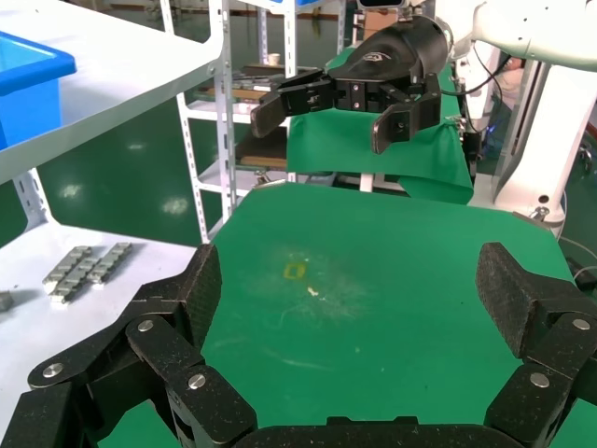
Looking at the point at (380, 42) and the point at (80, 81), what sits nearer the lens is the point at (380, 42).
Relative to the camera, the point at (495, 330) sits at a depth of fifty-five centimetres.
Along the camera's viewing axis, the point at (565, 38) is fifty-one centimetres out.
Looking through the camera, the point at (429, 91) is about thirty-five centimetres away.
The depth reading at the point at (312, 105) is thirty-four centimetres.
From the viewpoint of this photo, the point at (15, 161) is thirty-two centimetres away.
